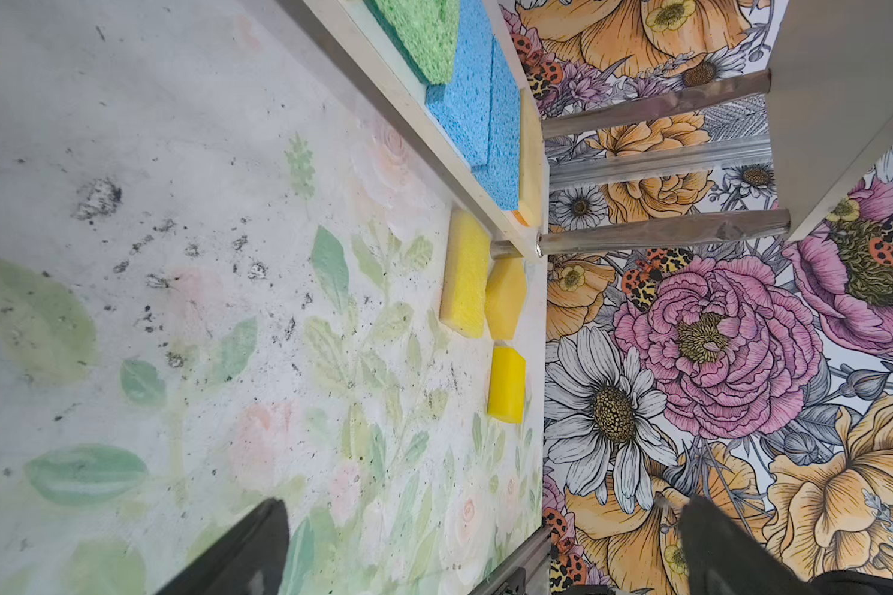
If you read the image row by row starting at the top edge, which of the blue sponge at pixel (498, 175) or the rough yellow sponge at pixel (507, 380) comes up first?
The blue sponge
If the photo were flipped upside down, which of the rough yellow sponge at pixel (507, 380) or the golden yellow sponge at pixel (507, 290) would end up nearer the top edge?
The rough yellow sponge
